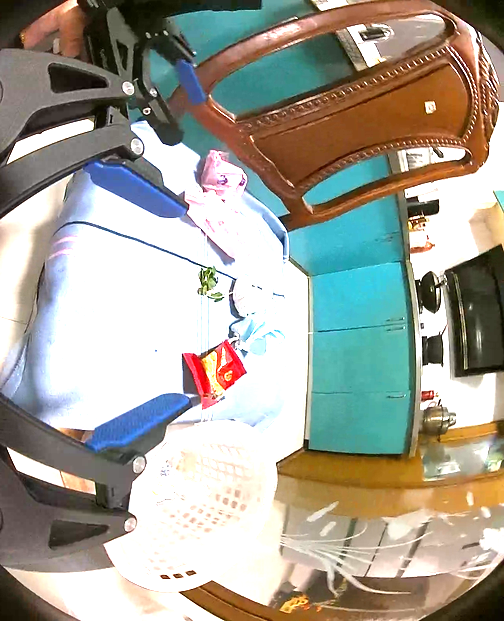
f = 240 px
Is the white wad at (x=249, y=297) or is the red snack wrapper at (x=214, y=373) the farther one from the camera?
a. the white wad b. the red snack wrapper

a. the white wad

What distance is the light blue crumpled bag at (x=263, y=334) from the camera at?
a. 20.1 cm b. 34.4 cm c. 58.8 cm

b. 34.4 cm

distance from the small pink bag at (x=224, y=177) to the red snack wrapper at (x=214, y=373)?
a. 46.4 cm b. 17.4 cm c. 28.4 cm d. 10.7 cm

c. 28.4 cm

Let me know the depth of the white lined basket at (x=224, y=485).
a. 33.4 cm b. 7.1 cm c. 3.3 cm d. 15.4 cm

a. 33.4 cm

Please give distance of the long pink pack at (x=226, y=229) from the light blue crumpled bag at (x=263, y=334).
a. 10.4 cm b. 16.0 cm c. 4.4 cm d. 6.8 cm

b. 16.0 cm

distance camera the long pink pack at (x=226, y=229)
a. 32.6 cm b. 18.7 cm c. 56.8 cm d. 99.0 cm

a. 32.6 cm

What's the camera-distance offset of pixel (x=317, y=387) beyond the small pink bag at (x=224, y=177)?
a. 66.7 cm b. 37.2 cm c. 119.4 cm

c. 119.4 cm

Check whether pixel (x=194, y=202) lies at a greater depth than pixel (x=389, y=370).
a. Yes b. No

b. No

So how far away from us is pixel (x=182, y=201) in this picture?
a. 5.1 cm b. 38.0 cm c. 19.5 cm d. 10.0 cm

d. 10.0 cm

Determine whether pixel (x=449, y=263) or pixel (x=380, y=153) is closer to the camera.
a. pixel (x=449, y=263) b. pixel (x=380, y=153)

b. pixel (x=380, y=153)

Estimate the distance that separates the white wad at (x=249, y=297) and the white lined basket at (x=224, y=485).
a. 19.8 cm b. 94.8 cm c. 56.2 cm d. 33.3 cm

d. 33.3 cm

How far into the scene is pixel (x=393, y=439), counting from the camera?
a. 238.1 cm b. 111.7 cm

b. 111.7 cm

